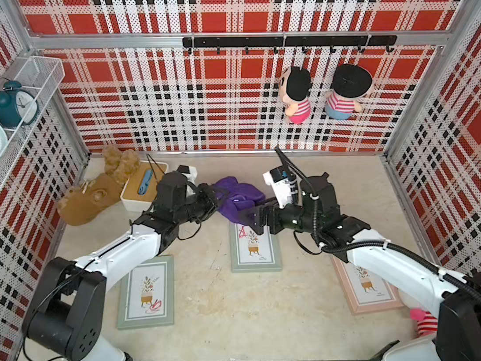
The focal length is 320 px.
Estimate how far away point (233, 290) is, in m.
0.904
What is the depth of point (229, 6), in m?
0.861
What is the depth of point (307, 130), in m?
1.237
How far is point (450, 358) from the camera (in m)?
0.459
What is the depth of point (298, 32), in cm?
92.0
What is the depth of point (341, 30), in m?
0.918
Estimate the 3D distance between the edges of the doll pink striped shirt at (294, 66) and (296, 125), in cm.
18.0
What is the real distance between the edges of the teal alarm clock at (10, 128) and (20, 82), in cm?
11.1
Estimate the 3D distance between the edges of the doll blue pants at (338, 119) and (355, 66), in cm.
16.3
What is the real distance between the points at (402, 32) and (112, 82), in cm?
88.4
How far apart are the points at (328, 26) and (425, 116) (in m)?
0.464
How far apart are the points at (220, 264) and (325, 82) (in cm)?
67.7
